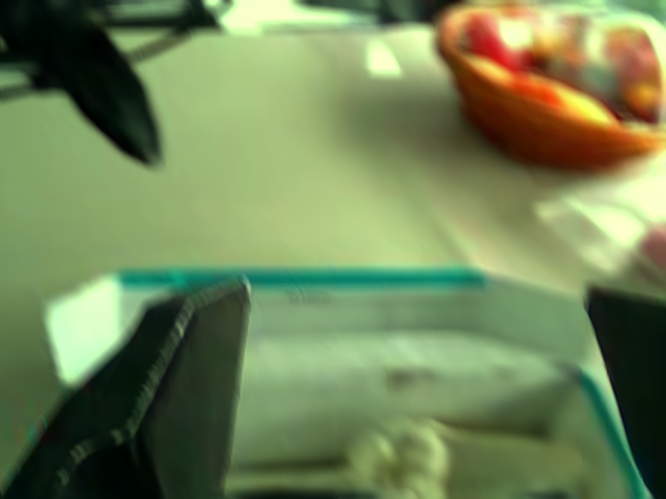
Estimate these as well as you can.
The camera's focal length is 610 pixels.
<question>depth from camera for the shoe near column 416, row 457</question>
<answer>224 mm</answer>
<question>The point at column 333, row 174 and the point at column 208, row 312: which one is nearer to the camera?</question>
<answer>The point at column 208, row 312</answer>
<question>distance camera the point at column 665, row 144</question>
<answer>455 mm</answer>
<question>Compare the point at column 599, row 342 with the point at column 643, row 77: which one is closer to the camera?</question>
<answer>The point at column 599, row 342</answer>
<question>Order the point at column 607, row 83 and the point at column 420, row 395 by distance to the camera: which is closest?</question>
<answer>The point at column 420, row 395</answer>
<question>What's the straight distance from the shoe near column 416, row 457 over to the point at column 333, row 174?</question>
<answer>282 mm</answer>
